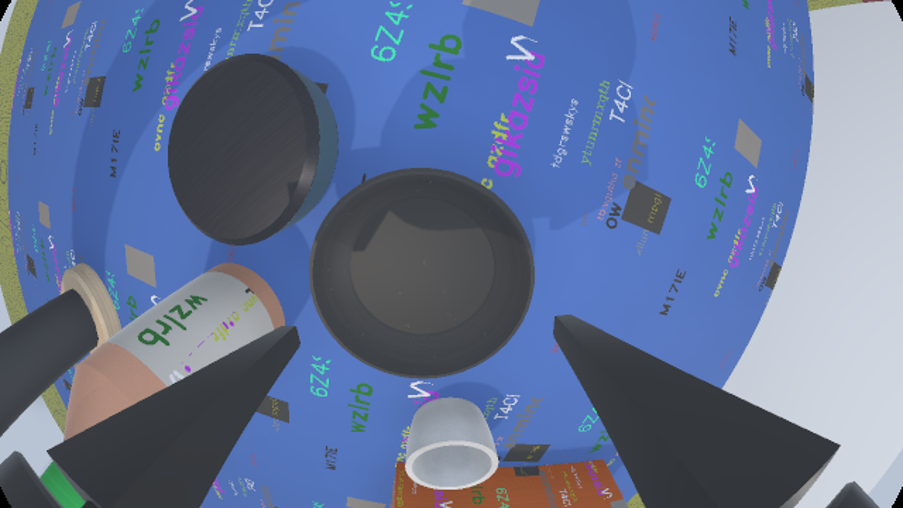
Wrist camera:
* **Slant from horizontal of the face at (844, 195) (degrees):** 90 degrees
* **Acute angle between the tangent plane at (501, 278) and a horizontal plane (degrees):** 45 degrees
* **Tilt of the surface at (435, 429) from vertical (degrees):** 2 degrees
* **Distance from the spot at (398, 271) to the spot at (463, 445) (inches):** 4 inches
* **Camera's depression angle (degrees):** 72 degrees
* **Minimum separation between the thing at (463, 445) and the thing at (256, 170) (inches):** 5 inches
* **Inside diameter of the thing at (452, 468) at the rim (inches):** 2 inches
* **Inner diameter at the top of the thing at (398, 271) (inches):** 4 inches
